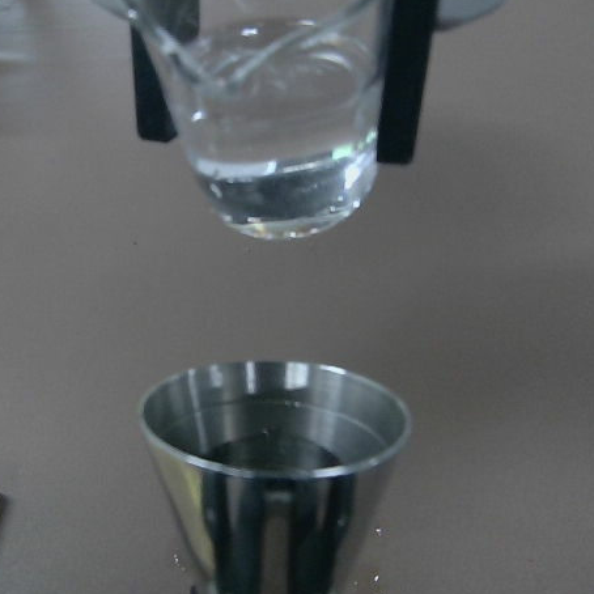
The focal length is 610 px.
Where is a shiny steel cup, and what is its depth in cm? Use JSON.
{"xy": [271, 453], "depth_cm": 13.0}
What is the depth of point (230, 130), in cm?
10.3
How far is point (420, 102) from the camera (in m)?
0.114
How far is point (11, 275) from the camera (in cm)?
49.0
